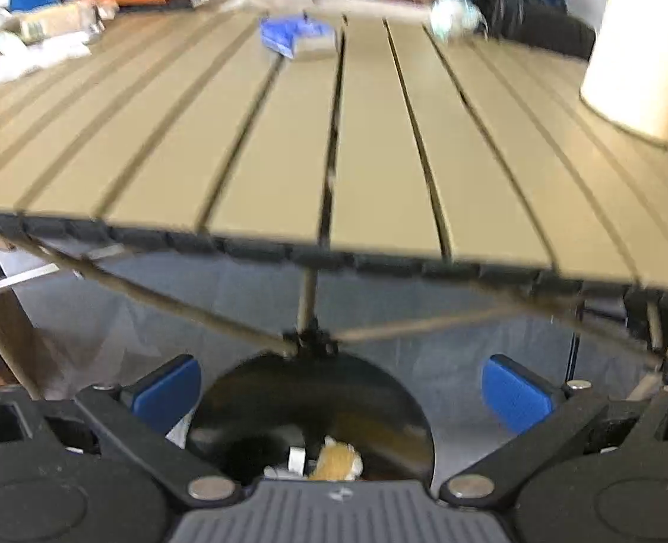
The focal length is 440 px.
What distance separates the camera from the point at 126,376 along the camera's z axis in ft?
2.263

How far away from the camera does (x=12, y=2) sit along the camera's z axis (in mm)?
859

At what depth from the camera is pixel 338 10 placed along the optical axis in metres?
0.618

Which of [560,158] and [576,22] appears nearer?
[560,158]

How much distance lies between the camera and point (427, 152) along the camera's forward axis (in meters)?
0.285

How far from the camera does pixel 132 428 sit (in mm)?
76

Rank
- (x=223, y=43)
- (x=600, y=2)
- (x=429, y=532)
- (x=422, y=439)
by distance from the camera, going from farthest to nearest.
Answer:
(x=600, y=2) > (x=223, y=43) > (x=422, y=439) > (x=429, y=532)

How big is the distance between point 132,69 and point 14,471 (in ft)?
1.423

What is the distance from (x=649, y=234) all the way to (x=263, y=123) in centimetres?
28.0

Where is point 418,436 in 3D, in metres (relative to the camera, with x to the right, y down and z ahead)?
(0.076, 0.151, 0.380)

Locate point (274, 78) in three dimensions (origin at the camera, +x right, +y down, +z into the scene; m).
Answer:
(-0.054, -0.173, 0.370)

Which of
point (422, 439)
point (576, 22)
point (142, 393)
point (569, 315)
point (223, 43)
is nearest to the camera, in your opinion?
point (142, 393)

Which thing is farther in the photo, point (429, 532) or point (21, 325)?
point (21, 325)

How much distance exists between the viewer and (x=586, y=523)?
0.155ft

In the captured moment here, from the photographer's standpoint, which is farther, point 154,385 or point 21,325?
point 21,325

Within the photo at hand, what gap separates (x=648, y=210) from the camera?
267 millimetres

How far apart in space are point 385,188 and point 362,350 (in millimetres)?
564

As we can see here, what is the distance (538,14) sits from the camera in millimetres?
736

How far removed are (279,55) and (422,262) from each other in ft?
1.059

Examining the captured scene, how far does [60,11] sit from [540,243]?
698mm

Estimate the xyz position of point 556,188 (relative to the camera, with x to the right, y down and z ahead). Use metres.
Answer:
(0.150, -0.055, 0.270)

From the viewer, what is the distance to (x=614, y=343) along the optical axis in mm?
364

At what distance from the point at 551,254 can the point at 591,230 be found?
49 mm
